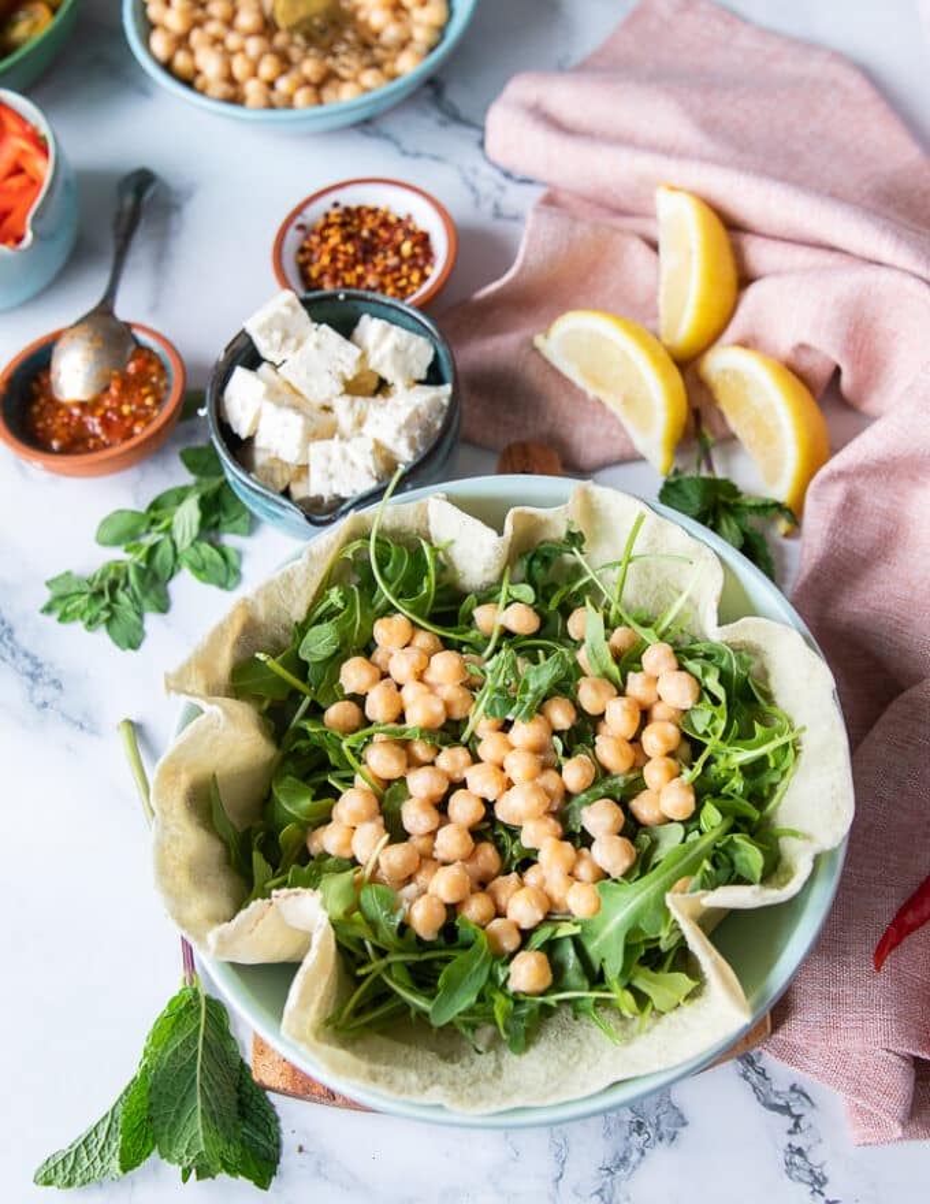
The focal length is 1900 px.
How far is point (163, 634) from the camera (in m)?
0.759
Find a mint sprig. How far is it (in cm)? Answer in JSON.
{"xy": [155, 554], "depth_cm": 76.6}
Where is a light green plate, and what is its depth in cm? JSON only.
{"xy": [735, 936], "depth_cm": 60.8}
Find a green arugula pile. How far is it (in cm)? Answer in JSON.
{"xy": [508, 687], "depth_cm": 63.5}
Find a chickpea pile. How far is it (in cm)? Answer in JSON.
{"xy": [502, 783], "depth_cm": 62.1}
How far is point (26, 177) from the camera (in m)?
0.819
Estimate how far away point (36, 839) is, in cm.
72.8
